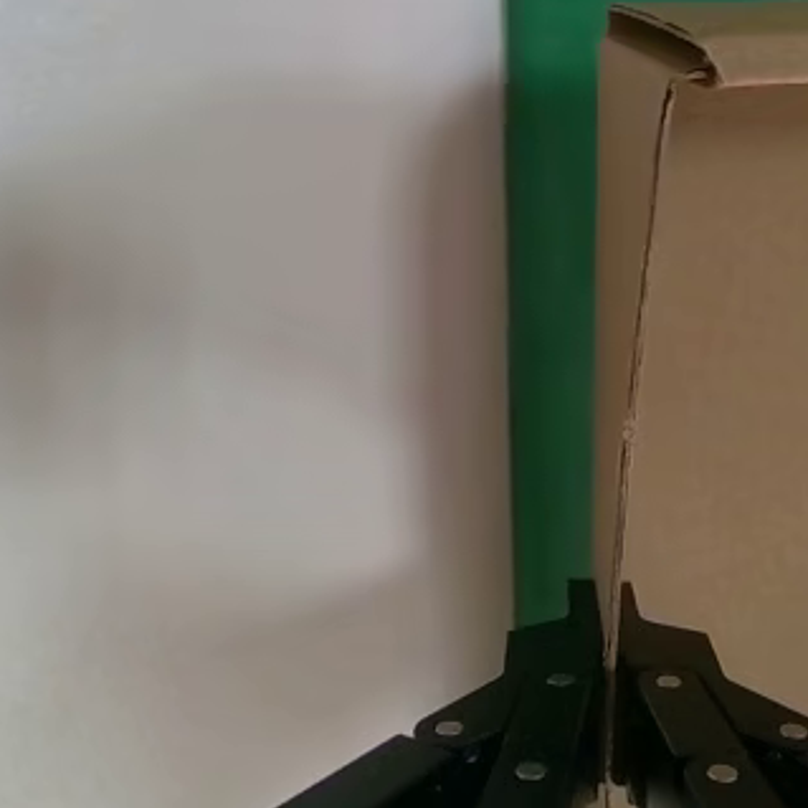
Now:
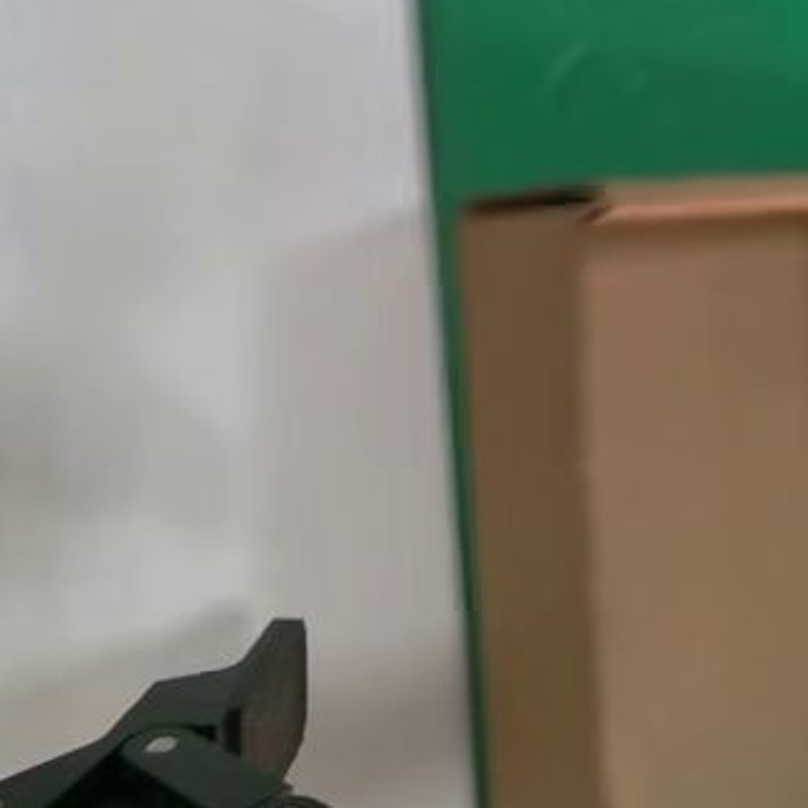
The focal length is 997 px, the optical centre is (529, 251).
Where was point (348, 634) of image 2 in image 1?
[398, 439]
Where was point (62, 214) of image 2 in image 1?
out of view
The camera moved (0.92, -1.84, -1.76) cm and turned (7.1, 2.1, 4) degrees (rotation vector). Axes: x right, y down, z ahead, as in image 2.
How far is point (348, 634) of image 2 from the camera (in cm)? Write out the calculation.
Same point in image 1: (398, 439)
Lens distortion: small
Without the rotation = (398, 439) rotated by (-7.1, -2.1, -4) degrees = (374, 582)
Parallax in y = 582 - 634 = -52 px
Pixels from centre = 582 - 251 = 331 px
Depth = (focal length * move down - pixels from centre * move ahead) / parallax = (997 * (-1.84) - 331 * (-1.76)) / (-52) = (-1834.48 - (-582.56)) / (-52) = -1251.92 / (-52) = 24.1 cm
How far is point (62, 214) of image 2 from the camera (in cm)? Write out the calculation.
Same point in image 1: out of view, so can't triangulate
Estimated depth ≈ 19.1 cm
